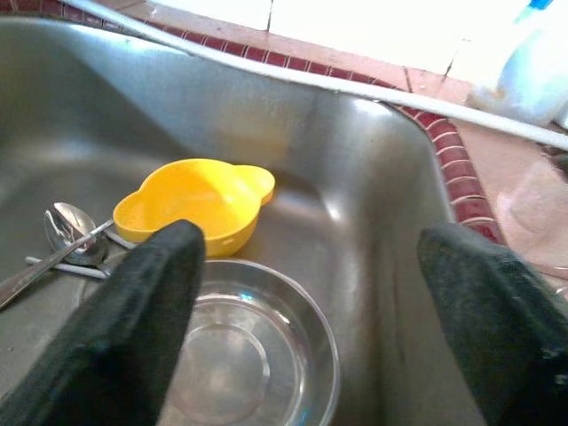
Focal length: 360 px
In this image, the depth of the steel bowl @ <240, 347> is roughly 27.1 centimetres.
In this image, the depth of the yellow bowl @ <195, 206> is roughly 34.1 centimetres.
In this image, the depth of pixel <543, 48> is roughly 25.1 centimetres.
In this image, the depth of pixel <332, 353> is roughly 25.9 centimetres.
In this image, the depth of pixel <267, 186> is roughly 34.1 centimetres.
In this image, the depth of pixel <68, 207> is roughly 32.6 centimetres.
